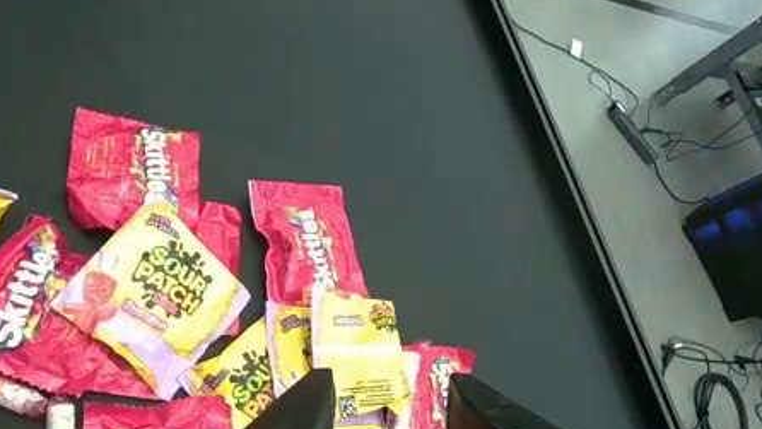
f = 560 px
Operator: If the image is rotated 180 degrees, which side of the yellow packet at (x=152, y=296) does the red packet at (x=299, y=217) end up on: left or right?
1) left 2) right
Robot: 1)
Operator: To approach the yellow packet at (x=152, y=296) from the side away from the red packet at (x=299, y=217), do I come in from the right or left, in the camera view?
1) right 2) left
Robot: 2)
Operator: If the gripper ignored the item closer to the image's top edge, which of the yellow packet at (x=152, y=296) or the red packet at (x=299, y=217) would it pick?
1) the red packet 2) the yellow packet
Robot: 2)
